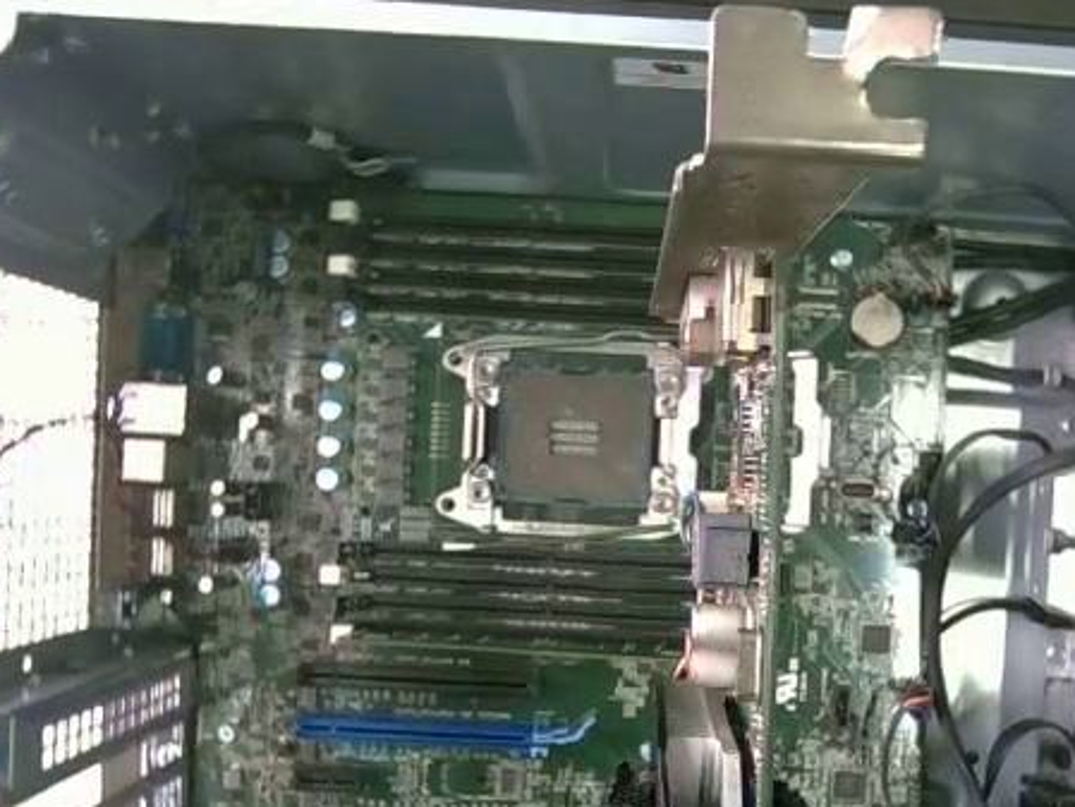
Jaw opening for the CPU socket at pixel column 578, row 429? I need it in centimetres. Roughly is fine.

That'd be about 8 centimetres.

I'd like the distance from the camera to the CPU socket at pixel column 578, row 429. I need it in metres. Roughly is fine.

0.36 metres or so.

